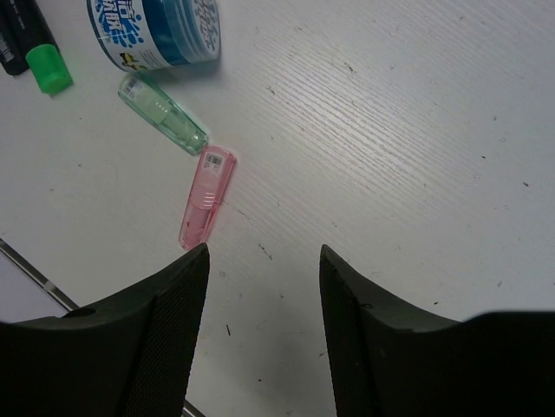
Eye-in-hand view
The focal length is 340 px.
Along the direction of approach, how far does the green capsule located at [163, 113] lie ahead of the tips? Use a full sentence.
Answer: In the gripper's forward direction, the gap from the tips to the green capsule located at [163, 113] measures 14.7 cm.
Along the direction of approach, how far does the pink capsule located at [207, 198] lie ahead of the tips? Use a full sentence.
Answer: In the gripper's forward direction, the gap from the tips to the pink capsule located at [207, 198] measures 9.3 cm.
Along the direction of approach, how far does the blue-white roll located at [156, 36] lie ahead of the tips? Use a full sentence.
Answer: In the gripper's forward direction, the gap from the tips to the blue-white roll located at [156, 36] measures 15.1 cm.
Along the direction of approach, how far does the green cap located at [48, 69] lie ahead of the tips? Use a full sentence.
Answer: In the gripper's forward direction, the gap from the tips to the green cap located at [48, 69] measures 18.4 cm.
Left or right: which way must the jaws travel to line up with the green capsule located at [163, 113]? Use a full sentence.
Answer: The lateral correction needed for the green capsule located at [163, 113] is to the left.
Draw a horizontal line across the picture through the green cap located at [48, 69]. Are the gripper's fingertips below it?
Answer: Yes.
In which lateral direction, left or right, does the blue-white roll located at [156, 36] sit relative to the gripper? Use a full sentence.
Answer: To line up with the blue-white roll located at [156, 36], the gripper must shift left.
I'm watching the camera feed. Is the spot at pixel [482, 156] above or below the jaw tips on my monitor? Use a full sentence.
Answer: The spot at pixel [482, 156] appears above the jaw tips in the 2D image.
